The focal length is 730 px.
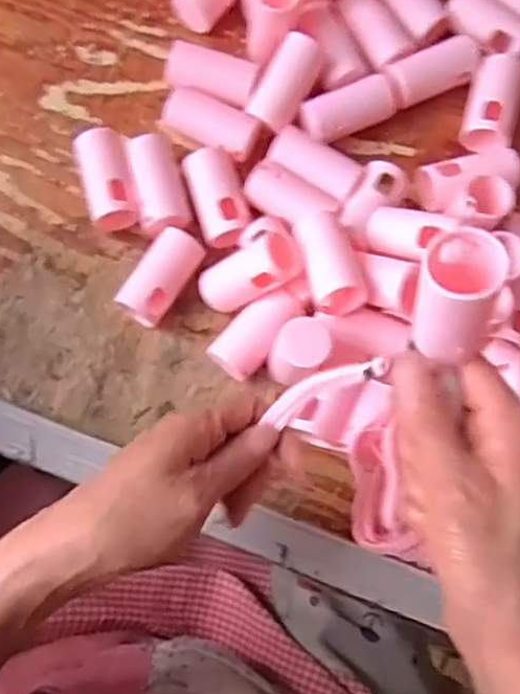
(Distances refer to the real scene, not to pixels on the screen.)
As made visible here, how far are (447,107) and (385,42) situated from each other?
0.210 feet

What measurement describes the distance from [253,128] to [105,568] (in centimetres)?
32.9

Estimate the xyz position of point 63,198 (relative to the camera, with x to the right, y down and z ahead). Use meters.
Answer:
(-0.138, -0.103, 0.511)

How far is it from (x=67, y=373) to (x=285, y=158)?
0.207 m

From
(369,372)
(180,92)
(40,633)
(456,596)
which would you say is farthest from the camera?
(180,92)

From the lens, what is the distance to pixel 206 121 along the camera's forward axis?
507 mm

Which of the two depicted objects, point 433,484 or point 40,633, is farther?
point 40,633

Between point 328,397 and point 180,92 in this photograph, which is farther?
point 180,92

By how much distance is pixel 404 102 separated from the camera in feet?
1.723

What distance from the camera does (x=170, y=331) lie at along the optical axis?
491 mm

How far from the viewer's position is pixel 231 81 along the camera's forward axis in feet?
1.709

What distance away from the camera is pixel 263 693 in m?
0.434

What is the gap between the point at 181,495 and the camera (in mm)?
315

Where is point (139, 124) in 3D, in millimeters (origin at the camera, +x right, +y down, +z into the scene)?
(-87, -161, 533)

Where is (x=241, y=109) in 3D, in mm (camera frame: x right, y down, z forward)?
(-14, -166, 522)

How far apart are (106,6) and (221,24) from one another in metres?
0.087

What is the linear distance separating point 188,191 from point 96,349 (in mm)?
123

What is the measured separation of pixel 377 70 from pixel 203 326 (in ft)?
0.723

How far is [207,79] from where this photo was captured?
0.518 m

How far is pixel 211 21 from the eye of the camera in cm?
54.1

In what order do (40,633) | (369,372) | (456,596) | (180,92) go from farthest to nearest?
(180,92)
(40,633)
(369,372)
(456,596)

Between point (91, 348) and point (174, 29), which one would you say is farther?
point (174, 29)

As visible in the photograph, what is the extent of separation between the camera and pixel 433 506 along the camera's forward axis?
0.964ft
